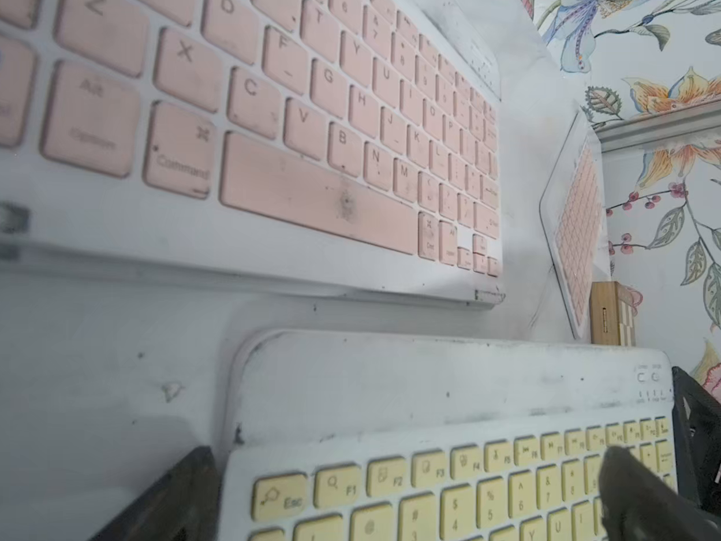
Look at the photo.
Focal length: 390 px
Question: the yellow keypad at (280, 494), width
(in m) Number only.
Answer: 0.013

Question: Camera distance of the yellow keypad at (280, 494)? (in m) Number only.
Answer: 0.101

